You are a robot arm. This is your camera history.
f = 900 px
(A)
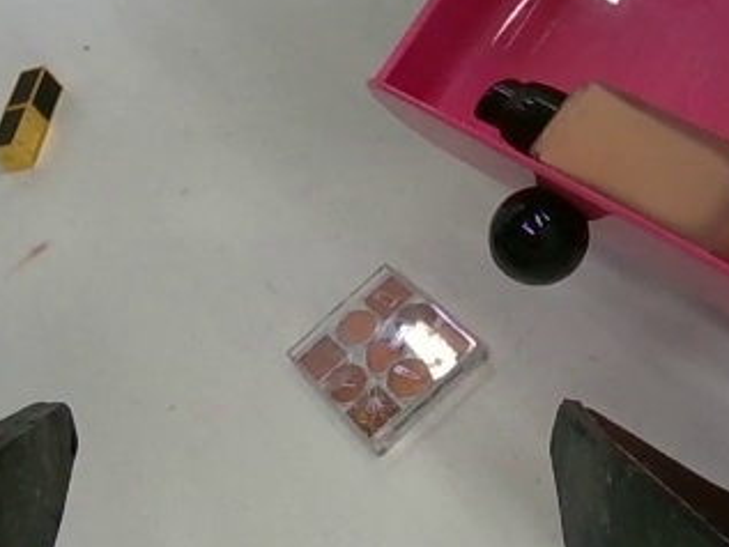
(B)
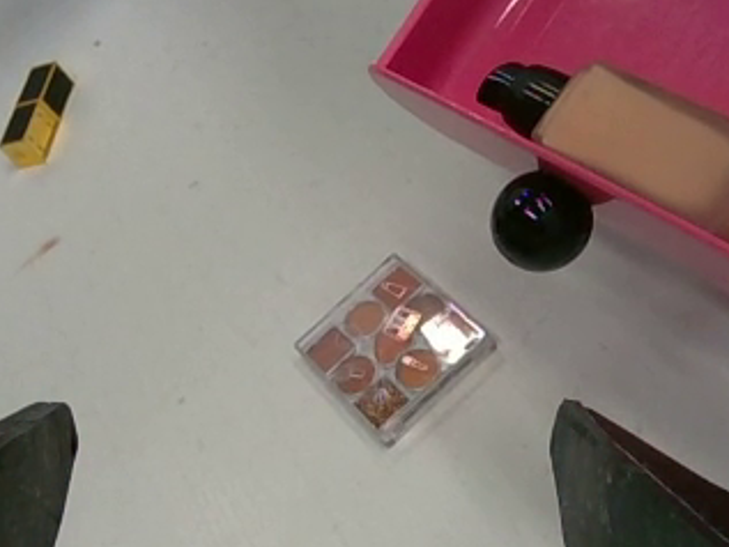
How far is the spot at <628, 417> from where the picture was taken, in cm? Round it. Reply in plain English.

Roughly 35 cm.

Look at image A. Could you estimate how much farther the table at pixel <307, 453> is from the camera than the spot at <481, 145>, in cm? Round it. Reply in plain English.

I'd say 11 cm.

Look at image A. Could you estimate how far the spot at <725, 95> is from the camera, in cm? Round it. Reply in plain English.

Close to 28 cm.

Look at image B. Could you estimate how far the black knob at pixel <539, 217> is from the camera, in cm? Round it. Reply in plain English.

I'd estimate 27 cm.

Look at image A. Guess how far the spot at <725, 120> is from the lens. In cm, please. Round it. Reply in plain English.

I'd say 28 cm.

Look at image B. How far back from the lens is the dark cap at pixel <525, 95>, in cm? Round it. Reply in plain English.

About 29 cm from the camera.

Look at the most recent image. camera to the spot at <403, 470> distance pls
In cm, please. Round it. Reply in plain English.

Its depth is about 37 cm.

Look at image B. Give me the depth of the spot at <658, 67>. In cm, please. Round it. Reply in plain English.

It's roughly 29 cm from the lens.

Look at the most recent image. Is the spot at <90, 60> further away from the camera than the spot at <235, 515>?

Yes.

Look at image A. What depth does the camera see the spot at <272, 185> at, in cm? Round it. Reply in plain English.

The depth is 51 cm.

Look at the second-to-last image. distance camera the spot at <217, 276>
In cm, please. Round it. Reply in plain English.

Around 48 cm.

